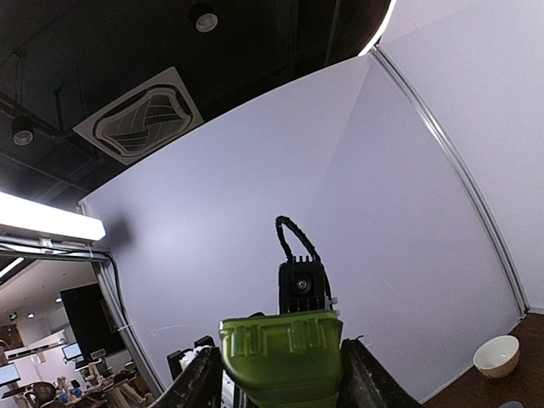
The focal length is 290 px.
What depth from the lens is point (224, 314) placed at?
2.169 ft

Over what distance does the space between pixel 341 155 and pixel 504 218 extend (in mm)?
499

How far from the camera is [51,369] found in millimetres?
2437

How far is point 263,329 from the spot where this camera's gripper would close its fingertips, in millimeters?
18

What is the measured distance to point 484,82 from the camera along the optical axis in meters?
0.50

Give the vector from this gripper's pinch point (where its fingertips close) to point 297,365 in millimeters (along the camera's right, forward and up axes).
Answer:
(5, -16, 6)

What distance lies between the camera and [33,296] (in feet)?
11.09

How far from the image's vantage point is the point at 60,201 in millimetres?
2855

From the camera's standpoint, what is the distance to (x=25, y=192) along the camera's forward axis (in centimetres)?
238.4

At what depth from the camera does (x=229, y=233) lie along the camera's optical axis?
2.309 ft

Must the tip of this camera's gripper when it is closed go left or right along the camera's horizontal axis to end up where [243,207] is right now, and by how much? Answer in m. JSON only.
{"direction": "left", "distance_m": 0.083}

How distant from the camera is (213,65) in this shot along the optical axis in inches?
88.24

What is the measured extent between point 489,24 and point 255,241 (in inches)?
29.02

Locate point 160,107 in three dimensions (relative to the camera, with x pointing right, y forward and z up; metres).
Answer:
(-0.957, 2.167, 0.780)

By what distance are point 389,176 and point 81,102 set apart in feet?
7.75

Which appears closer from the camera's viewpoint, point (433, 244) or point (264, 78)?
point (433, 244)

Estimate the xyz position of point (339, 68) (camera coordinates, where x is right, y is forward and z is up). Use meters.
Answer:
(0.193, 0.801, 0.407)

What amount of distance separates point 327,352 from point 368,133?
0.75m

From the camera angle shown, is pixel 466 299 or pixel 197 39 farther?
pixel 197 39

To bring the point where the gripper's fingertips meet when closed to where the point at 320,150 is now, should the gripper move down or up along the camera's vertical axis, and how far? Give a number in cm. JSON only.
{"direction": "up", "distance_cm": 19.1}

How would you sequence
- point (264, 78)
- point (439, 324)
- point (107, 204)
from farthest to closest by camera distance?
point (264, 78)
point (107, 204)
point (439, 324)

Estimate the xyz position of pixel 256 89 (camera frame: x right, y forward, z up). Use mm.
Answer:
(-199, 2730, 1120)

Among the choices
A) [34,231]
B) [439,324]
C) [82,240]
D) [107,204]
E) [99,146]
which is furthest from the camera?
[99,146]

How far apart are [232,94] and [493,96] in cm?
247.8

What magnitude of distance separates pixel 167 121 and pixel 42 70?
118.0 cm

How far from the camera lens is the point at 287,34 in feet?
7.31

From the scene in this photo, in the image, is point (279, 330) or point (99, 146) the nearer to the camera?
point (279, 330)
